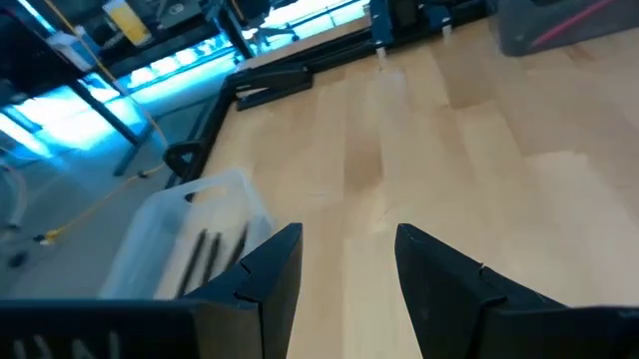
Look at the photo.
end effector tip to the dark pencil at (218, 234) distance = 12.5 inches.
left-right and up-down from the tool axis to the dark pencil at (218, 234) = Left: 5.4 inches / down: 5.4 inches.
